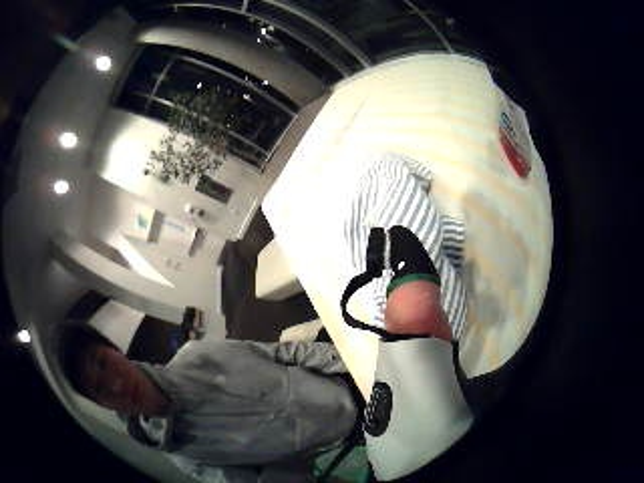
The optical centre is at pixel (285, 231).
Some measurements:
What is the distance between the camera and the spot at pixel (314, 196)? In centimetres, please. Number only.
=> 50.0
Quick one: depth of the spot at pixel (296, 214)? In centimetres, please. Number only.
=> 55.1
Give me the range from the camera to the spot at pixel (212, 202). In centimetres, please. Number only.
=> 288.6
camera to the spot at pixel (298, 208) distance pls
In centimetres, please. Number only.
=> 55.8
